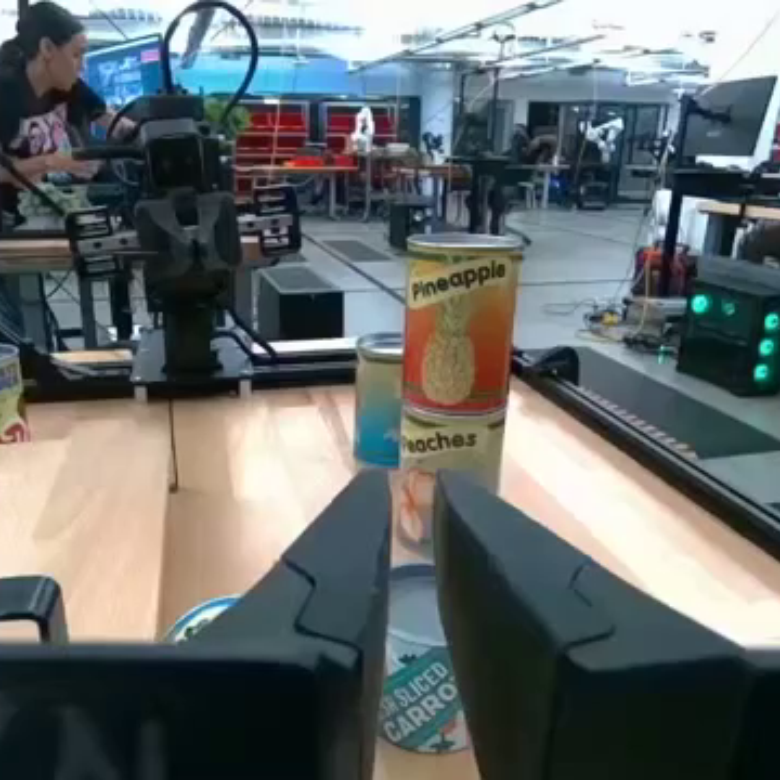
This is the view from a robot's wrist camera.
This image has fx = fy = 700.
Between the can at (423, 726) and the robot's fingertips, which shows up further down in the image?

the can at (423, 726)

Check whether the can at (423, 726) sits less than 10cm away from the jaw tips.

no

